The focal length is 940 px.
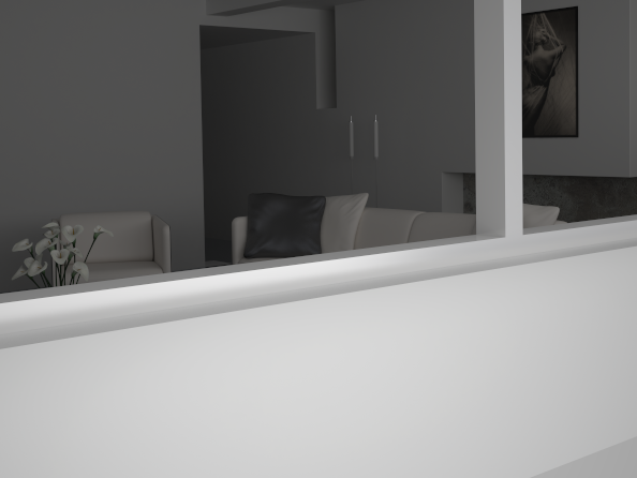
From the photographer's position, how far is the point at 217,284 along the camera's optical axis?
2.13 meters

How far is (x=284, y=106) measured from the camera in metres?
10.0

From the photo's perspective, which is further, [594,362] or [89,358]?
[594,362]

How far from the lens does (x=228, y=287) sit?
2154 millimetres

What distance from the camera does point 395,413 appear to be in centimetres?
298

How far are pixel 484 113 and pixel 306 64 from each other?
7.08 metres

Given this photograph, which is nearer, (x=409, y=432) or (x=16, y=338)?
(x=16, y=338)

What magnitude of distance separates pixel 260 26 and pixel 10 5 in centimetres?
251

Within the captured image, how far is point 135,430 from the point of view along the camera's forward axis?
2390 mm

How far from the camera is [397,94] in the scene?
8.72m

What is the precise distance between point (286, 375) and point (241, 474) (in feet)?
0.96

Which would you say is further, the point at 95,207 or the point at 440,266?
the point at 95,207

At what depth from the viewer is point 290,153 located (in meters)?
10.0

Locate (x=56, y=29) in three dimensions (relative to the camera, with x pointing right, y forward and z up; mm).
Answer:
(-2191, 7750, 1750)

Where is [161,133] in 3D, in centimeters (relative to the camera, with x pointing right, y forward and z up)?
(-142, 848, 96)

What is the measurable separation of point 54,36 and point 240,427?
5938 mm

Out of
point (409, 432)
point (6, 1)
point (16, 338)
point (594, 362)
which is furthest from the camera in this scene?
point (6, 1)

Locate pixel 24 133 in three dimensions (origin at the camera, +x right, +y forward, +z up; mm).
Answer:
(-2414, 7652, 865)

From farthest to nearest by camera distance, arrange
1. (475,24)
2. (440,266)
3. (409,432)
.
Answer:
(409,432), (475,24), (440,266)

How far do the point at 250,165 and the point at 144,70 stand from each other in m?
2.50

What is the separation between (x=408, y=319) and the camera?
9.81 feet

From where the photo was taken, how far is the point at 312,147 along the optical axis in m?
9.73

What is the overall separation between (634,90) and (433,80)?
1.95 meters
